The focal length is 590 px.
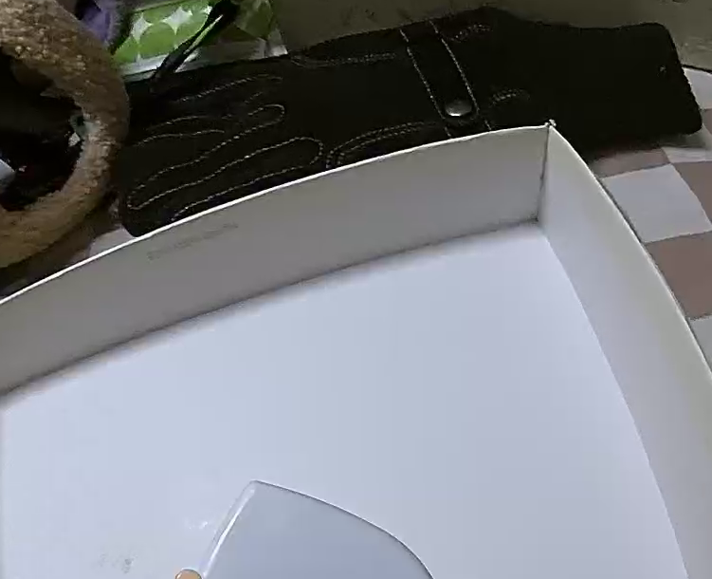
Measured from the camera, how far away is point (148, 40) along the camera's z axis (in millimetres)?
300

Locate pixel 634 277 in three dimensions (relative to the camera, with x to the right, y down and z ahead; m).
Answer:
(0.086, -0.008, 0.169)

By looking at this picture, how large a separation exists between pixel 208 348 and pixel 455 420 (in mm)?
98

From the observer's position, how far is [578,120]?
23.5 centimetres

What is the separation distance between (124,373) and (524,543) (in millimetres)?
165

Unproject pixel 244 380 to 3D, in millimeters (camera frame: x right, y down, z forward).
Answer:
(-41, 33, 212)

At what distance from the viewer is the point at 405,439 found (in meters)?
0.190

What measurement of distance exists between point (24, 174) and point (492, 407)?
0.275m

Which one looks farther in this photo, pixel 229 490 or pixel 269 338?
pixel 269 338

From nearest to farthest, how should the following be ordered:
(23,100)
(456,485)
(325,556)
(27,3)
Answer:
1. (325,556)
2. (456,485)
3. (27,3)
4. (23,100)

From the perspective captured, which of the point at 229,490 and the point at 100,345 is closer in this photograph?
the point at 229,490

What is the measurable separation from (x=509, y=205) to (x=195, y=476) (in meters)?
0.156

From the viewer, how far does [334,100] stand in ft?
0.835

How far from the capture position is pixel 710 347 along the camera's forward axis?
19.3 cm

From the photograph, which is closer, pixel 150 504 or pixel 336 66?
pixel 150 504

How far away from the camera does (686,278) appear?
0.691 feet

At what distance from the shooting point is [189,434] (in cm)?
20.3

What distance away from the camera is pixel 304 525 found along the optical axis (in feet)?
0.327

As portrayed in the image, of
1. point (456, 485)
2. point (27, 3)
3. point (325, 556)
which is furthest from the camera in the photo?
point (27, 3)

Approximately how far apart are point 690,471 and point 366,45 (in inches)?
9.11

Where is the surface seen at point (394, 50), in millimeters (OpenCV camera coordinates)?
(19, -116, 266)

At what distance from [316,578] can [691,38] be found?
12.78 inches

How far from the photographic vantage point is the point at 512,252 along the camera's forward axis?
0.226 meters
